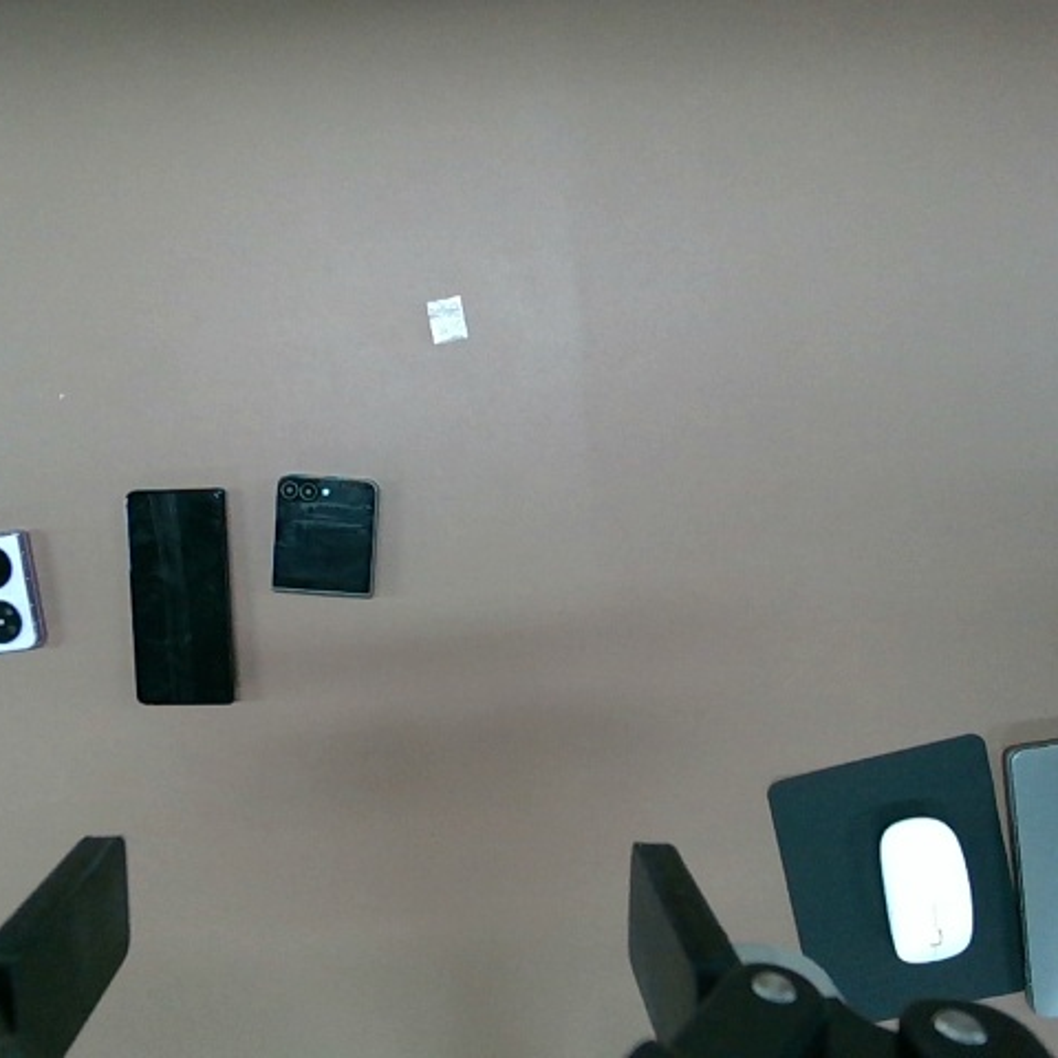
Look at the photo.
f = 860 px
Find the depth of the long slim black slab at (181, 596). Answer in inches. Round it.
24 in
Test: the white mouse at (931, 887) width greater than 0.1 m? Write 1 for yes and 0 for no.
0
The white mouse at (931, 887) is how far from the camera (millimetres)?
619 mm
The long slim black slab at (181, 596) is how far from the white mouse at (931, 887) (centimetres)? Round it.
59 cm
